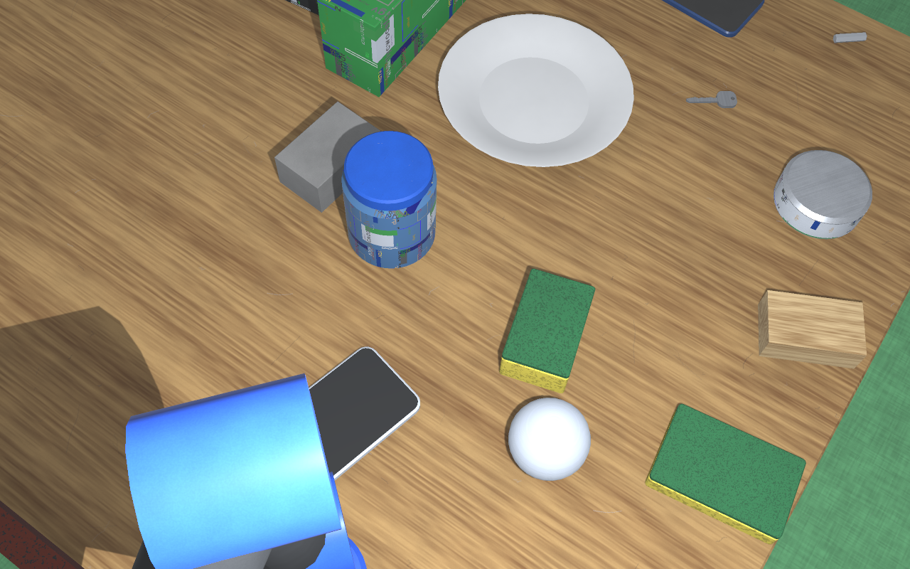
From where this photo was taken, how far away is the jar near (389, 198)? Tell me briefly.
Estimated at 79.9 centimetres.

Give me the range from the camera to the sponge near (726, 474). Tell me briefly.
78.4 centimetres or so.

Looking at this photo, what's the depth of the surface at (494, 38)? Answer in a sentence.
The surface at (494, 38) sits about 101.3 centimetres away.

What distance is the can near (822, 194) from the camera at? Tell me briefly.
Somewhere near 90.7 centimetres.

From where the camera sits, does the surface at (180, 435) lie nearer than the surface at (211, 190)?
Yes.

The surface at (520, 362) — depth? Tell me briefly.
Depth: 81.1 centimetres.

